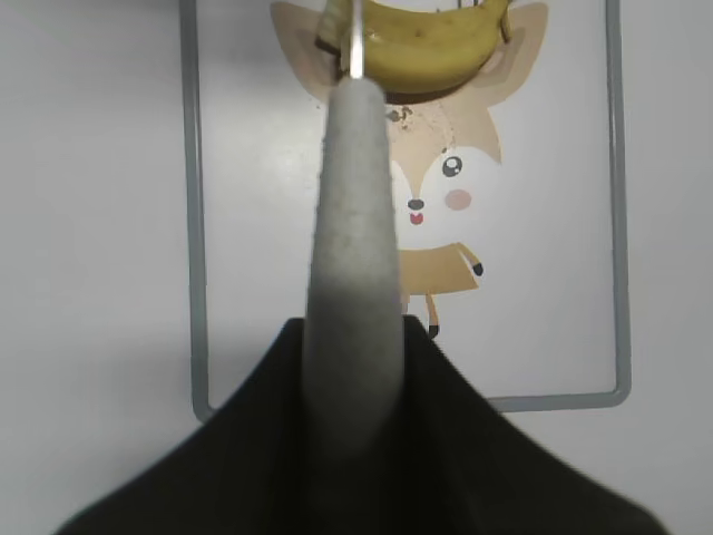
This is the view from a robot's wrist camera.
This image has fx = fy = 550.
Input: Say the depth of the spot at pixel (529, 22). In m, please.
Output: 0.28
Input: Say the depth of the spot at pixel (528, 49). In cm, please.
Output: 28
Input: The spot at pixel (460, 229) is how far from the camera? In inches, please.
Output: 11
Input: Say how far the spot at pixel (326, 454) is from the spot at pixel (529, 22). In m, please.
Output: 0.26
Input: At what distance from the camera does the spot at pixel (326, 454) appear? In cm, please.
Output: 9
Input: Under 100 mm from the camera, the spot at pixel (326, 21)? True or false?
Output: false
